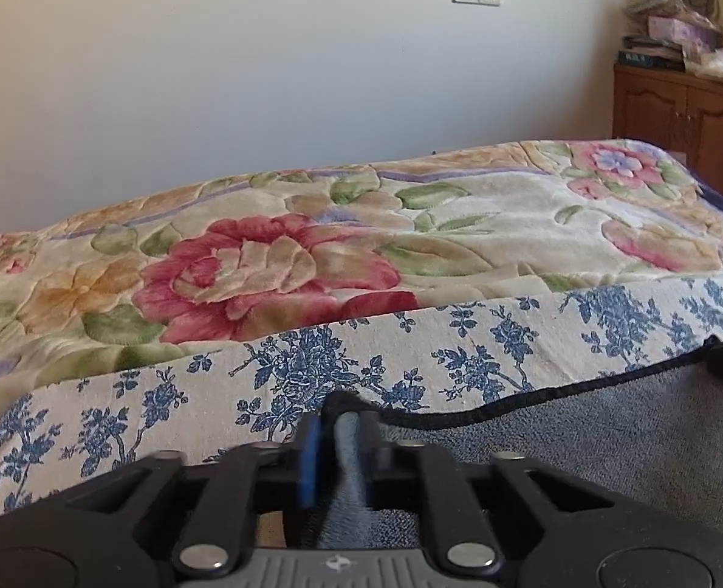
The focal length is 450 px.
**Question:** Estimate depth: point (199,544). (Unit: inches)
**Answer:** About 2.3 in

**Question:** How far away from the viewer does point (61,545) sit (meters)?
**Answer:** About 0.051 m

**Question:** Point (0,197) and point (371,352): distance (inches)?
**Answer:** About 65.0 in

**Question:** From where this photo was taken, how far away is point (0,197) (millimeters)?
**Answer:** About 1221 mm

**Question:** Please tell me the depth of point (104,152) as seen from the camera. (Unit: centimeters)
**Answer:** About 126.1 cm

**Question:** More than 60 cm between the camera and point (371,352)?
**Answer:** No

